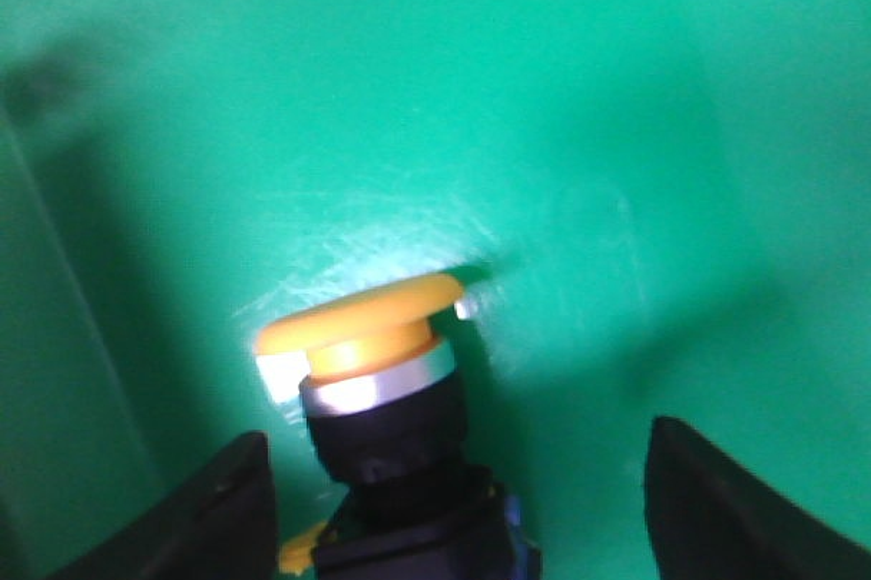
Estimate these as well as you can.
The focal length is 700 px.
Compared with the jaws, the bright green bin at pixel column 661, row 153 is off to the right.
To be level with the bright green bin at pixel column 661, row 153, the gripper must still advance 5.0 centimeters.
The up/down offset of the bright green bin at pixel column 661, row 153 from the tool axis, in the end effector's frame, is 4.5 centimeters up.
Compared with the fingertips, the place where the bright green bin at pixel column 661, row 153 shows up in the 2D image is higher.
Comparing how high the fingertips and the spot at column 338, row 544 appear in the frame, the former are higher.
